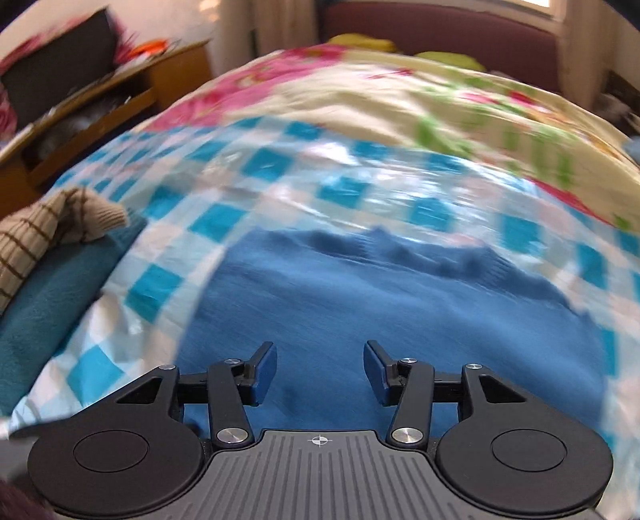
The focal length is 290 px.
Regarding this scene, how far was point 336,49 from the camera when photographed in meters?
0.91

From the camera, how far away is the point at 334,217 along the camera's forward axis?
0.33 meters

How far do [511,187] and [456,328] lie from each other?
0.26 metres

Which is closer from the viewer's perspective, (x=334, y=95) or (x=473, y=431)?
(x=473, y=431)

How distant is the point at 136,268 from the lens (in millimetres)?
290

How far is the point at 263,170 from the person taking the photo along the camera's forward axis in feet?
1.26

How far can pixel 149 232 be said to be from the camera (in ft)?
1.08

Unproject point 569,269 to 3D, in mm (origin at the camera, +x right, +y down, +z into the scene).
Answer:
(280, -7, 249)

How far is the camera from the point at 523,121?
0.40m

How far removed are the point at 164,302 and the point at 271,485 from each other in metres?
0.26

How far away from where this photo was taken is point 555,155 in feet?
1.17

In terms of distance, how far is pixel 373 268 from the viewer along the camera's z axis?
271mm

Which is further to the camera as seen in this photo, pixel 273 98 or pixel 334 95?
pixel 273 98

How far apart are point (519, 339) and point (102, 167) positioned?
783mm

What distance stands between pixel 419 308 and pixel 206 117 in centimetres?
62.3

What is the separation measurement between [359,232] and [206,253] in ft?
0.53

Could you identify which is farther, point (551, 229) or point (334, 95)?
point (334, 95)

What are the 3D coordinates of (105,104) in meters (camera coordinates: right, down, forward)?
(-0.900, -0.714, 0.850)

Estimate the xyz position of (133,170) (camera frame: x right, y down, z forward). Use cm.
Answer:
(-33.4, -18.6, 43.3)

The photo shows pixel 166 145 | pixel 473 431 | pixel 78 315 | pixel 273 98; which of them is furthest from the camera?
pixel 273 98

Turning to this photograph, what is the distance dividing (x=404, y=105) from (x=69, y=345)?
643 mm

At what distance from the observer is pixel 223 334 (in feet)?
0.72

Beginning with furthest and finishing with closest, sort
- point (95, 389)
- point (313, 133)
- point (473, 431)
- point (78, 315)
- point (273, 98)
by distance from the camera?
point (273, 98) → point (313, 133) → point (78, 315) → point (95, 389) → point (473, 431)
